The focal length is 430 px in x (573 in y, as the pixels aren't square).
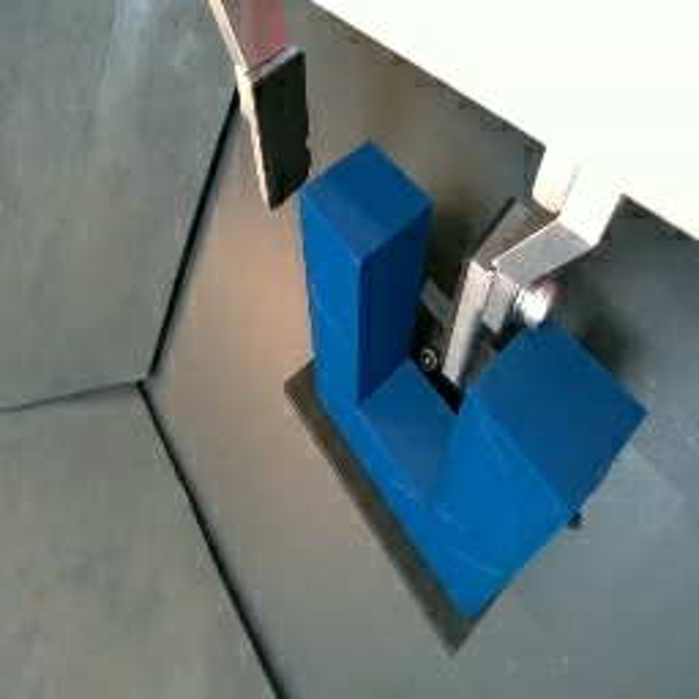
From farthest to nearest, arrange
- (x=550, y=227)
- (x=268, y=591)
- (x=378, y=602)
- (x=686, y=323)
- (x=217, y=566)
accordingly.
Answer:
(x=217, y=566) > (x=268, y=591) > (x=378, y=602) > (x=686, y=323) > (x=550, y=227)

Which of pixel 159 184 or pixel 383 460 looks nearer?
pixel 383 460

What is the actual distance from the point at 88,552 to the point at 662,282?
0.377 metres

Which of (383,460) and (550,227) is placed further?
(383,460)

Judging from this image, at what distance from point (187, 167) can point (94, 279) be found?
106mm

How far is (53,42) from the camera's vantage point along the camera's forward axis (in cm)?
27.3

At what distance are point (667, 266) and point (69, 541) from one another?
15.53 inches

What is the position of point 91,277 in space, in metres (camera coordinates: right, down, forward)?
(-0.195, -0.042, 0.330)

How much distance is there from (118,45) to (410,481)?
0.904ft

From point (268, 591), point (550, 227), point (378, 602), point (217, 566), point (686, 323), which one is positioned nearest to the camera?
point (550, 227)

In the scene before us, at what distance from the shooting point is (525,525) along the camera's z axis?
0.344ft

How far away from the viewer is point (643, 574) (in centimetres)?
15.9

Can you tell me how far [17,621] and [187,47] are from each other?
1.068 ft

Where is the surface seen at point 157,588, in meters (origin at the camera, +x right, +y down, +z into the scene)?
(-0.134, 0.131, 0.307)

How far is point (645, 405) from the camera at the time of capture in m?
0.156

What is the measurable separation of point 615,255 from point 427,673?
17.2 centimetres

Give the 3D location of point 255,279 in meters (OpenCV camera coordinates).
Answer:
(-0.058, -0.035, 0.286)

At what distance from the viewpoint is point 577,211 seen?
84 millimetres

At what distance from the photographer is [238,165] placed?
0.292 m

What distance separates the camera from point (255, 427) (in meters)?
0.291

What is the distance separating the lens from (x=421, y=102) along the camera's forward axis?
0.682ft

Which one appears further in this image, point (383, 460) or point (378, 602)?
point (378, 602)

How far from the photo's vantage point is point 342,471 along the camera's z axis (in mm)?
199
